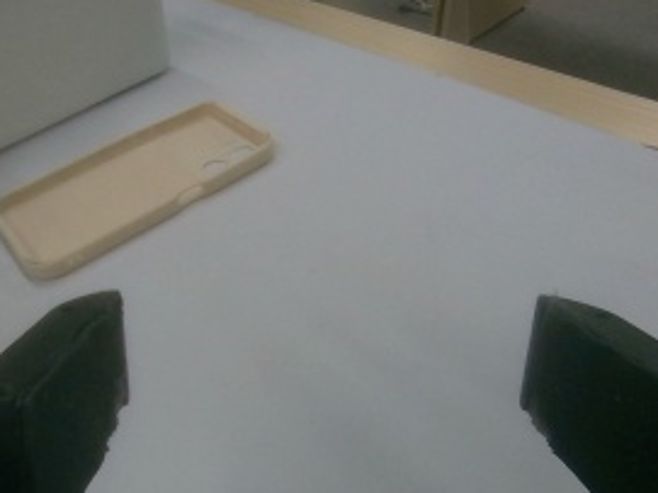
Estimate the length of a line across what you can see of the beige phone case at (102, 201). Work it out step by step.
Physical size ≈ 17.1 cm
Edges: (8, 247), (256, 128)
Apparent size = √((256 - 8)² + (247 - 128)²) = 275 px
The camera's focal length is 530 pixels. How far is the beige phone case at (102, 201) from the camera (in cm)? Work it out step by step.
Depth = focal length × physical size / apparent size = 530 × 17.1 / 275 = 33.0 cm
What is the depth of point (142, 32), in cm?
39.3
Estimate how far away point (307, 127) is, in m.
0.362
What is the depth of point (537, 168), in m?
0.315
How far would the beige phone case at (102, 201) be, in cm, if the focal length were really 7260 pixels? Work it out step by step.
Depth = focal length × physical size / apparent size = 7260 × 17.1 / 275 = 451.4 cm
